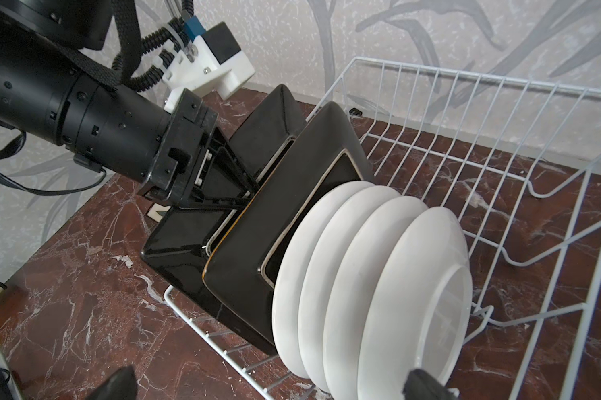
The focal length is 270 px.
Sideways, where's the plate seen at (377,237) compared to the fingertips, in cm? 8.9 right
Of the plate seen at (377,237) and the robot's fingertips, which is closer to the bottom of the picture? the robot's fingertips
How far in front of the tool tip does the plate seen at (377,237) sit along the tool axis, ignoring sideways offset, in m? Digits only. 0.122
